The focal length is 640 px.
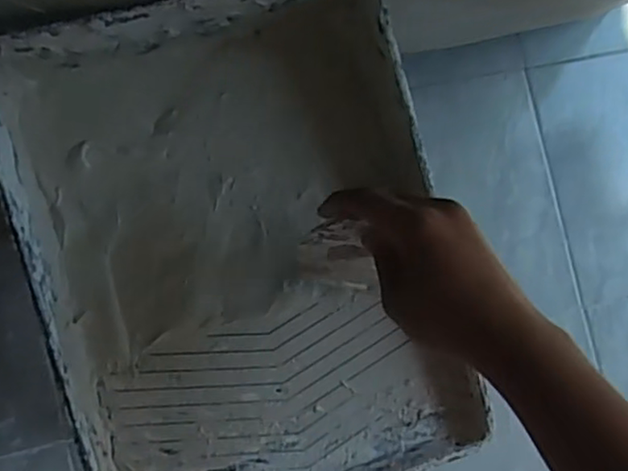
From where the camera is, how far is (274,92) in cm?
49.4

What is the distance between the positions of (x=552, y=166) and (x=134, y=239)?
0.76 metres

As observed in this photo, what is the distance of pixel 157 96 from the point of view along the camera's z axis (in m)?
0.48

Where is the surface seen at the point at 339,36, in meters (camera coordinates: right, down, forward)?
(0.020, -0.154, 0.505)

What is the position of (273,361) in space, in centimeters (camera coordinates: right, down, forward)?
(-2.9, 9.2, 46.9)

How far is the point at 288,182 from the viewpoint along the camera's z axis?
486 millimetres

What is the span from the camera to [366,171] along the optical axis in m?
0.49

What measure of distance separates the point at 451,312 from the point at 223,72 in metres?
0.27

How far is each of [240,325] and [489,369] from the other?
0.21m

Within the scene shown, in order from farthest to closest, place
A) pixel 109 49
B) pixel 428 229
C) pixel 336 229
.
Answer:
pixel 109 49 → pixel 336 229 → pixel 428 229

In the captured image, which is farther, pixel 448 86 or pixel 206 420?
pixel 448 86

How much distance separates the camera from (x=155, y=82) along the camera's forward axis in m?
0.48

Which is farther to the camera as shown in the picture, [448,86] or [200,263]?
[448,86]

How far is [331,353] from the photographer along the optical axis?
18.65 inches

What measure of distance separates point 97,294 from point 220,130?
147 mm

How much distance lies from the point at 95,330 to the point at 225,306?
0.298 ft

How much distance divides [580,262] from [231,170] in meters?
0.72

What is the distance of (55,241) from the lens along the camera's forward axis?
45.6 cm

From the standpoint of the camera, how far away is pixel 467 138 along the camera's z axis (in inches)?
38.97

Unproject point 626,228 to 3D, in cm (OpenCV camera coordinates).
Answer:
(50.0, -1.1, 101.1)

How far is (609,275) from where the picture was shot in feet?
3.31

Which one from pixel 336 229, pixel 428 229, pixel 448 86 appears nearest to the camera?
pixel 428 229
